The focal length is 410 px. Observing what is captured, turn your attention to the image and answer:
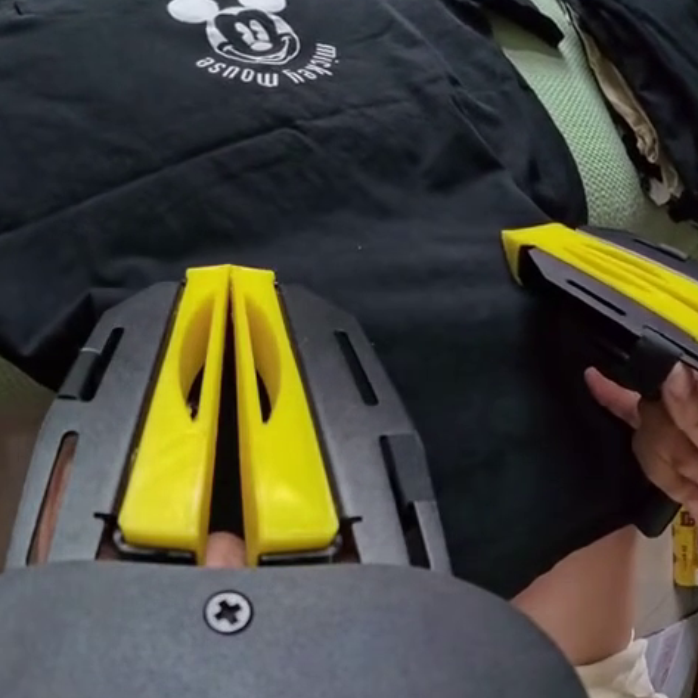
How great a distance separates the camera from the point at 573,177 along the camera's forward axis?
16.71 inches

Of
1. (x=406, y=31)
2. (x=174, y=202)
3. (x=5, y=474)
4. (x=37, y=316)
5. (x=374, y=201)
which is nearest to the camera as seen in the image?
(x=37, y=316)

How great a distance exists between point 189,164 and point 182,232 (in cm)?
5.9

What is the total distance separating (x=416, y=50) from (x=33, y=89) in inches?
15.71

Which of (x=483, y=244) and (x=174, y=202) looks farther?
(x=483, y=244)

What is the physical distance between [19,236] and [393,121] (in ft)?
1.11

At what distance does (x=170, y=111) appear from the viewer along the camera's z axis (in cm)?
28.6

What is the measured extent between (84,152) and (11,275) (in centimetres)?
11.8

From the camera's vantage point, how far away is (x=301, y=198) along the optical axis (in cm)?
31.1

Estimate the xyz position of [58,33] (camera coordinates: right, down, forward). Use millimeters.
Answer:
(-263, -306, 252)

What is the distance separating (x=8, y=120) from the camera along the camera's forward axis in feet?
0.75

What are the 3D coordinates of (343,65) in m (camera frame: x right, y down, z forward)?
(0.009, -0.280, 0.357)

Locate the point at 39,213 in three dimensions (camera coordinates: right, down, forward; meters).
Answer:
(-0.231, -0.101, 0.240)

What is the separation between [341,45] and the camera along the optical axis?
36.7 centimetres

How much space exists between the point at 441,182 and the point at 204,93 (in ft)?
0.74

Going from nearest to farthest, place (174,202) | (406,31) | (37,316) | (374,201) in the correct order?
1. (37,316)
2. (174,202)
3. (374,201)
4. (406,31)

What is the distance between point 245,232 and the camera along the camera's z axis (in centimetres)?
29.5

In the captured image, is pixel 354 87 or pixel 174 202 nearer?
pixel 174 202

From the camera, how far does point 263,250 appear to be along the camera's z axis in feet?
0.98

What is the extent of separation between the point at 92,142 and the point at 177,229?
0.11m

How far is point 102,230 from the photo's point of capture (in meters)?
0.26

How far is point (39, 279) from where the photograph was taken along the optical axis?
0.24 metres
